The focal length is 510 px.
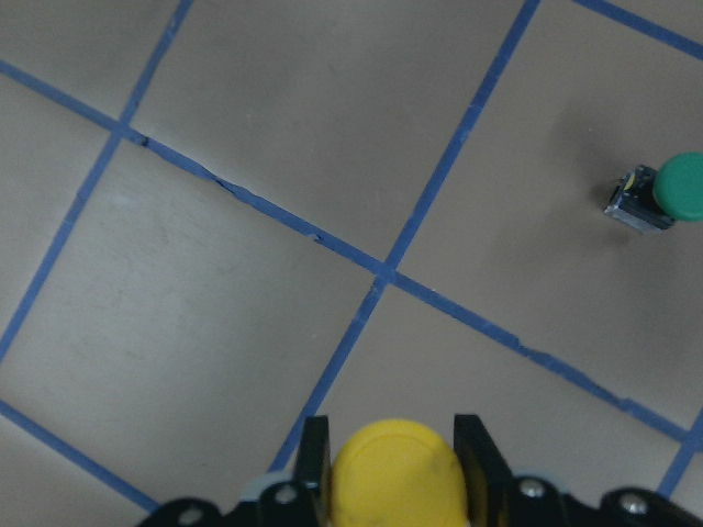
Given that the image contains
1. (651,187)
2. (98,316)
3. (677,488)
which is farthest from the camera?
(98,316)

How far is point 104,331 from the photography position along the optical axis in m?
0.40

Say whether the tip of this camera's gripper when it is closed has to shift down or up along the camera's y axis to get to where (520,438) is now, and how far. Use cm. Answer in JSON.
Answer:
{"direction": "down", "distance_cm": 6.5}

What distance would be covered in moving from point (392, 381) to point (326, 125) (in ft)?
0.64

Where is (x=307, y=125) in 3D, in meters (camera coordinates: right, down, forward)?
(-0.035, -0.104, 0.384)

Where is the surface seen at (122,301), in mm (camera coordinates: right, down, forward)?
(-179, 29, 396)

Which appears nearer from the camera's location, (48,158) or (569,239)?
(569,239)

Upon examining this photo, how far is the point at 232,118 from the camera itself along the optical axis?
15.37 inches

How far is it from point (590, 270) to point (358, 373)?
179mm

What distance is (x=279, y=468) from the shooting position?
0.38 m

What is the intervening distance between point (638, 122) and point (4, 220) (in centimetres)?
48.7

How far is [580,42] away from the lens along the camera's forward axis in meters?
0.36

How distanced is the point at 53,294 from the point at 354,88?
0.934 feet

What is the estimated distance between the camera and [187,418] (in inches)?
15.24

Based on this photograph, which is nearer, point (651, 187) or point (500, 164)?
point (651, 187)

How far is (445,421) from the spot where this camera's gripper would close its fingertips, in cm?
21.8

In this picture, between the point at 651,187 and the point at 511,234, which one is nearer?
the point at 651,187

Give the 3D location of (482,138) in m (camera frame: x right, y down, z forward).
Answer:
(0.093, -0.090, 0.368)

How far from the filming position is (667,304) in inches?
13.79

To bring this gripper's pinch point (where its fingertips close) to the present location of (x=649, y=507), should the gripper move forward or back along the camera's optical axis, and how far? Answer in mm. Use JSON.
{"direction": "back", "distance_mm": 59}

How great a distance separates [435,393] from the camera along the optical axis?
36.6 centimetres

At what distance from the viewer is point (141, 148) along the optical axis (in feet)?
1.31

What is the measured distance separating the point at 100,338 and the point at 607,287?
1.241 ft

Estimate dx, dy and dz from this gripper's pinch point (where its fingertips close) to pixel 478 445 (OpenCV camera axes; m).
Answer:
(0.021, -0.009, -0.024)

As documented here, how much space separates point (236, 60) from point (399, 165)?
15.0 centimetres

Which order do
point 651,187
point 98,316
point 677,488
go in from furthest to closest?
1. point 98,316
2. point 677,488
3. point 651,187

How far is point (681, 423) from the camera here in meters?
0.35
